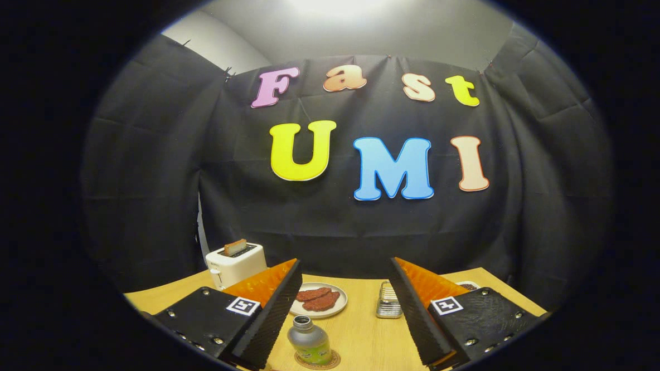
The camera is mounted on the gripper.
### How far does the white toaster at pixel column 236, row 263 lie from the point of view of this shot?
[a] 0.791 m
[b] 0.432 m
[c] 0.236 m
[b]

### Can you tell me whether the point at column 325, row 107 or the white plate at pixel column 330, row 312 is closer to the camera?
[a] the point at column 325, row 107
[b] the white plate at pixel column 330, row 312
[b]

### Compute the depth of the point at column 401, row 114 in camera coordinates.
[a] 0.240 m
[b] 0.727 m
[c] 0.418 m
[b]

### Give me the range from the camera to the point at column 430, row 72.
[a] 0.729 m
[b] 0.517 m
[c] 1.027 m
[a]

